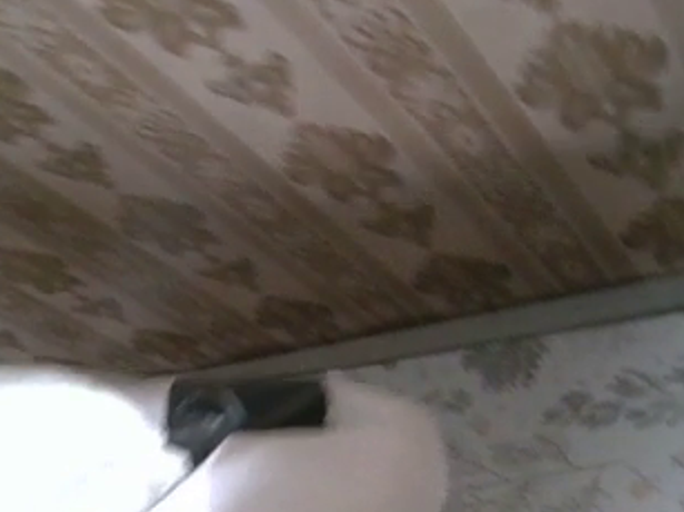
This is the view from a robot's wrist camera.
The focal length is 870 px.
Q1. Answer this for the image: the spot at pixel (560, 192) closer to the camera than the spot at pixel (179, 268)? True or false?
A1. True

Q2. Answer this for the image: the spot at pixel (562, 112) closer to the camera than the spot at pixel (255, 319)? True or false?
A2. True

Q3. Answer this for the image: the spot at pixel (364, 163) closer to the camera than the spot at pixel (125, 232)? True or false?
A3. True

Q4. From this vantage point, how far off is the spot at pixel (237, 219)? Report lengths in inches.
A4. ~21.4 inches

